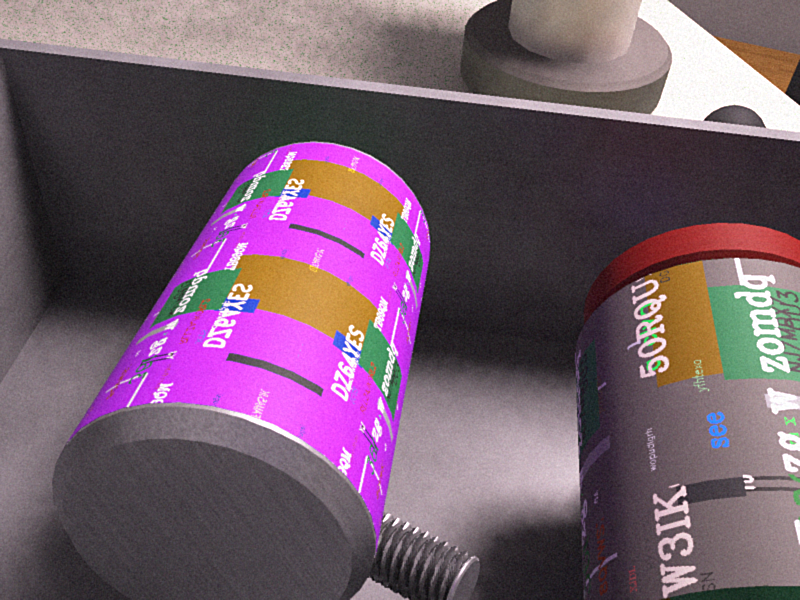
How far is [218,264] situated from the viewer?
0.186 meters

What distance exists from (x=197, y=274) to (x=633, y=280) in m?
0.127

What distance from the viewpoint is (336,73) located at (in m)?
0.556

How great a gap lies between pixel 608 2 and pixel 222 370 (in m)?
0.419

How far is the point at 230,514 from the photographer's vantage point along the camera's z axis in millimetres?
154

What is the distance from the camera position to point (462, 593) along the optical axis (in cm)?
22.9

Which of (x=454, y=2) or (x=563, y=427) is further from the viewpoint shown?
(x=454, y=2)

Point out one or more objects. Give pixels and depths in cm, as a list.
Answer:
- can (259, 393): 15.0 cm

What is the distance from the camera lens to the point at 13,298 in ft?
1.114

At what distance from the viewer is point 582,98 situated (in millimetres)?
499

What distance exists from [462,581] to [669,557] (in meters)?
0.068

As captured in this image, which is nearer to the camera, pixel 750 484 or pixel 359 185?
pixel 750 484

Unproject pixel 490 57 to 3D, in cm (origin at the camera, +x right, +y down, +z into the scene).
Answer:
(5.7, -15.4, 51.6)

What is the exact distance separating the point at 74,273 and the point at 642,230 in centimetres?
25.7

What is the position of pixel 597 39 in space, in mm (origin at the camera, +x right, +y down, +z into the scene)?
(123, -162, 505)

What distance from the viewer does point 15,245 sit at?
336mm

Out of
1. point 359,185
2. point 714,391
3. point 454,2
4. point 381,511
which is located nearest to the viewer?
point 381,511

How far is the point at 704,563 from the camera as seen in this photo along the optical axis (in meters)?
0.170
